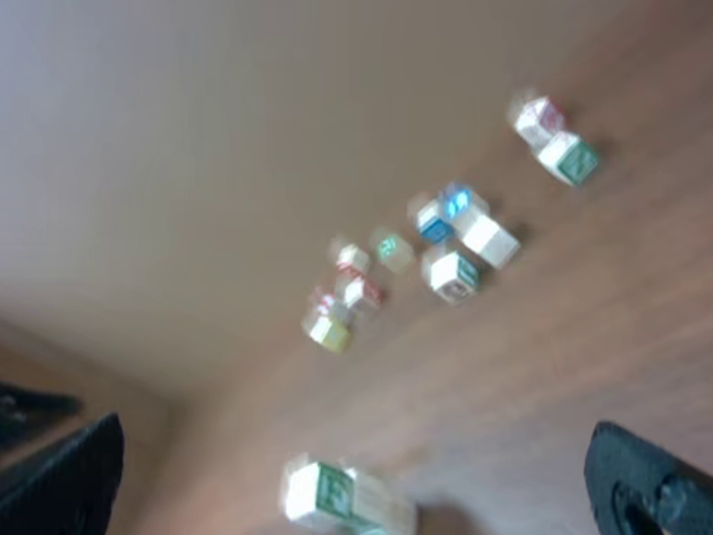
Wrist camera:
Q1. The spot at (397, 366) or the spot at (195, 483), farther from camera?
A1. spot at (195, 483)

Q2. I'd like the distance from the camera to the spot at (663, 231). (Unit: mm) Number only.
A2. 306

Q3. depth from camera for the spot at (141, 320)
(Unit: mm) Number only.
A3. 925

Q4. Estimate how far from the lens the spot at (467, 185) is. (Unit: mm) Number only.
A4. 555

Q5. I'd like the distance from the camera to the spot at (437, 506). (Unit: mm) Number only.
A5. 333

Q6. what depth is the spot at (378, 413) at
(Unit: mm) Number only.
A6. 450

